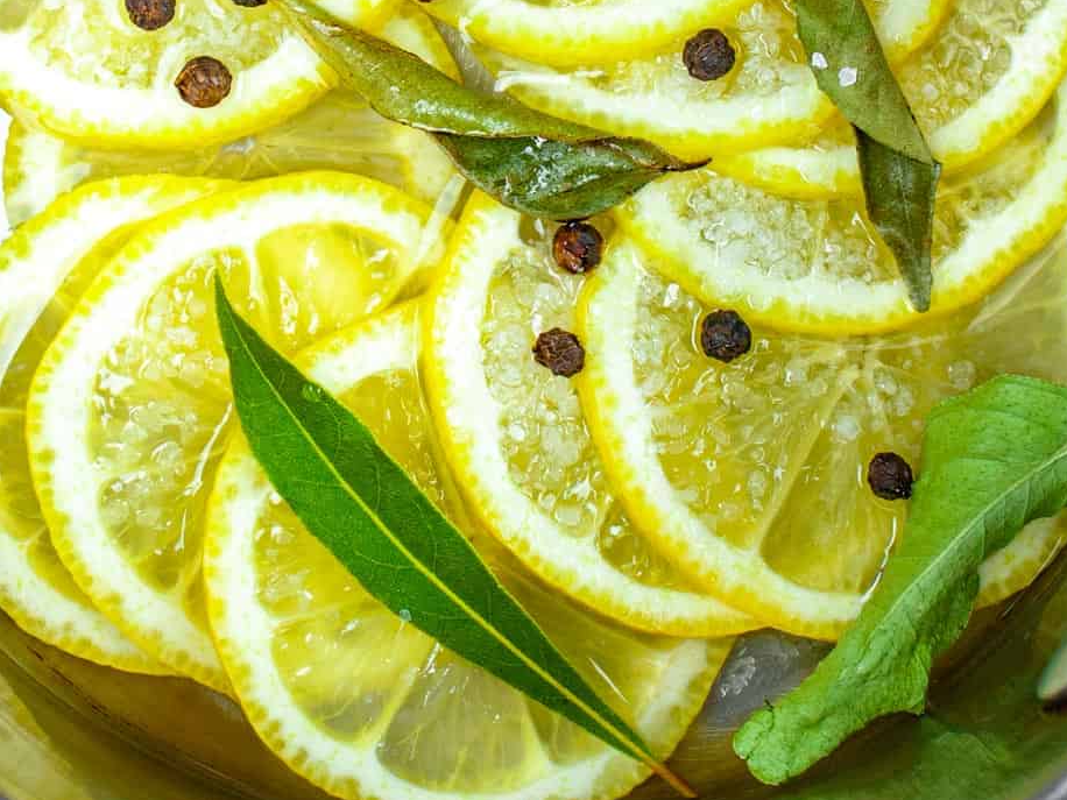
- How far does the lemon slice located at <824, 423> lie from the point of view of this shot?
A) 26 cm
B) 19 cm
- A) 26 cm
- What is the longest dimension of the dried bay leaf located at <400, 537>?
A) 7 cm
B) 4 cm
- A) 7 cm
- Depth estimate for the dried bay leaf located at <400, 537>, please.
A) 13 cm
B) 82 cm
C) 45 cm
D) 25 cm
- D) 25 cm
